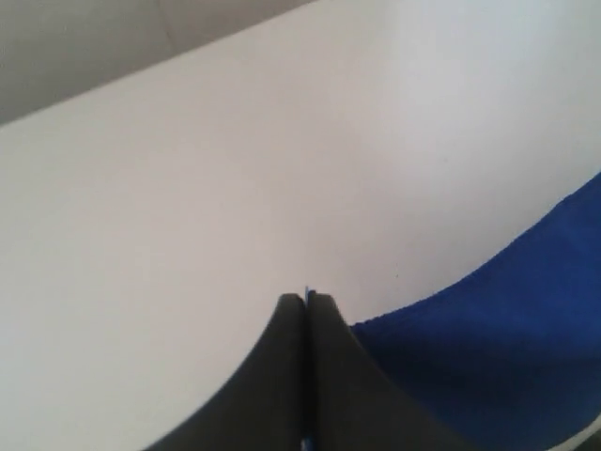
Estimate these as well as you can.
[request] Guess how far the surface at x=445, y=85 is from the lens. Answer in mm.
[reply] 657 millimeters.
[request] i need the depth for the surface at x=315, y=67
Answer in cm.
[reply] 70.9 centimeters.
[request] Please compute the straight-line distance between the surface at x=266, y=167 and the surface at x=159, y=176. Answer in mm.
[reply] 140 millimeters.
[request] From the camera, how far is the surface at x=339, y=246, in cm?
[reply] 51.4 centimeters.
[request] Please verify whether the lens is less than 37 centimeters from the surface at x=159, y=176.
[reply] No.
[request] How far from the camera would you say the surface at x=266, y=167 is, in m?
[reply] 0.594 meters.
